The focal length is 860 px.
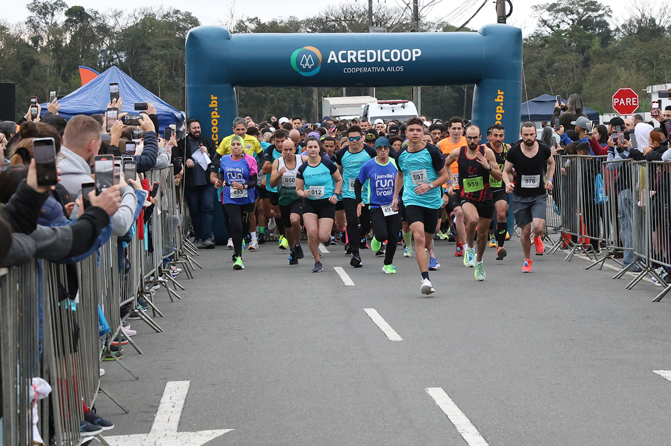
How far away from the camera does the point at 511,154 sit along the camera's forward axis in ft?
41.3

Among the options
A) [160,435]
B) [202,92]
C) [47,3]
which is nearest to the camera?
[160,435]

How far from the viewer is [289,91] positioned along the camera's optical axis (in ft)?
224

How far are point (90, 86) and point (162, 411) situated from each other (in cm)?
1508

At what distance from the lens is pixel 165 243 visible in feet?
37.2

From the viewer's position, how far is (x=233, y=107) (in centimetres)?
1648

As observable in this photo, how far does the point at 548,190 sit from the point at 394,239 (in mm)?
2390

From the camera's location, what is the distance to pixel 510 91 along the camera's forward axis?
16.5m

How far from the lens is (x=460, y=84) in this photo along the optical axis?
17.2 meters

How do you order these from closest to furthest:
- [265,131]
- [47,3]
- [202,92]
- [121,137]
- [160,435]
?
[160,435] < [121,137] < [202,92] < [265,131] < [47,3]

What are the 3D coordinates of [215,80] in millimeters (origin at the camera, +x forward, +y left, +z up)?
(16172, 2260, 2690)

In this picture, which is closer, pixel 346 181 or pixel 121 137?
pixel 121 137

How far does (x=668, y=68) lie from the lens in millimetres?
63812

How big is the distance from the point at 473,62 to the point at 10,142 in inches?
413

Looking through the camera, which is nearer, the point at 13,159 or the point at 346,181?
the point at 13,159

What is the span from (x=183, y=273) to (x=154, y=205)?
3.19m

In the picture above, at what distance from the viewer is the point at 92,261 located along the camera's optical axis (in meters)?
5.32

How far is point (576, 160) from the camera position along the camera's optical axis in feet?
46.5

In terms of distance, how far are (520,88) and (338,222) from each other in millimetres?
4518

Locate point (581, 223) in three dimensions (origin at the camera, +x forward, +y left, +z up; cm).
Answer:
(1401, -403, 0)

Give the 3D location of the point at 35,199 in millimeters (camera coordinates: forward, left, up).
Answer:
(3453, 1212, 95)

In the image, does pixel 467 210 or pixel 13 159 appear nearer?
pixel 13 159

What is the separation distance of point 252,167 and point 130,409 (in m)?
8.49
